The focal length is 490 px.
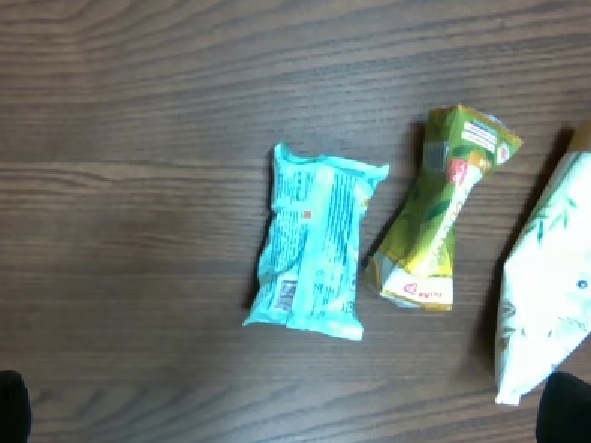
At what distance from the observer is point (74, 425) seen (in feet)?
1.127

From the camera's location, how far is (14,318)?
13.22 inches

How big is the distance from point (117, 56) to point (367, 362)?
28.7 cm

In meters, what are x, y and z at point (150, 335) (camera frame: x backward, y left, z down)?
(-0.347, 0.105, 0.083)

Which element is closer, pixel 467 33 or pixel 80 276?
pixel 80 276

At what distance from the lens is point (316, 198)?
329 mm

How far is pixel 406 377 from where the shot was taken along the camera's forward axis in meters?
0.369

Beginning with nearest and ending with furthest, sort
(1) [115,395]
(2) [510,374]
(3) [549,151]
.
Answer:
(2) [510,374] < (1) [115,395] < (3) [549,151]

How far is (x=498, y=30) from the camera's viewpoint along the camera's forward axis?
14.41 inches

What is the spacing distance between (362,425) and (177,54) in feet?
1.000

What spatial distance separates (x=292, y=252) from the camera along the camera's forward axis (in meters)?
0.330

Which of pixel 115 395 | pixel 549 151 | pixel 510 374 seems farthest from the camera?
pixel 549 151

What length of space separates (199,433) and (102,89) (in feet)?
0.848

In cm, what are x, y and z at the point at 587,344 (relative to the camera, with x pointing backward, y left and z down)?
(-38.4, -22.7, 9.6)

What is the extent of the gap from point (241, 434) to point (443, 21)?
1.113 ft

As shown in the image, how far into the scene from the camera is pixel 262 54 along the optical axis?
34.8 centimetres

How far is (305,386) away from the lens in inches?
14.21

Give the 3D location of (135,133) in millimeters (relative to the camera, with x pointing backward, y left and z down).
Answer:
(-340, 114, -62)

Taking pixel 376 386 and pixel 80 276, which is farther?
pixel 376 386

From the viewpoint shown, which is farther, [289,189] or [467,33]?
[467,33]

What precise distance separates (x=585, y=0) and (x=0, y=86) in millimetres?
431

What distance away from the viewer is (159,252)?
13.59 inches

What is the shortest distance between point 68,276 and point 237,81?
0.603 ft
